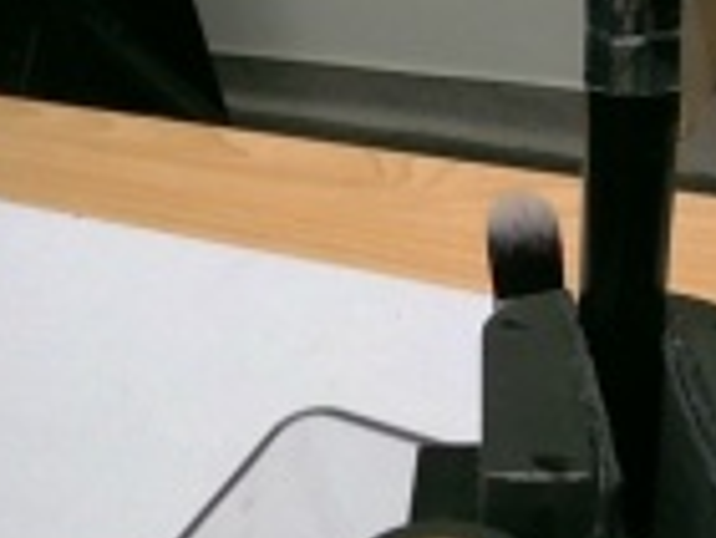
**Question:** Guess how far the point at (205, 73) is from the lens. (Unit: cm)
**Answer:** 165 centimeters

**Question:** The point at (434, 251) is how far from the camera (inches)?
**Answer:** 16 inches

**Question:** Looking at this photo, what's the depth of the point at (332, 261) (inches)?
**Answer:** 16 inches

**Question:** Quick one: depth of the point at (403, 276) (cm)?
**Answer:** 39 centimeters

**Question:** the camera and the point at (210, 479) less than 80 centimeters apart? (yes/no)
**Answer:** yes

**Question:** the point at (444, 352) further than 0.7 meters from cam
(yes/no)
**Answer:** no

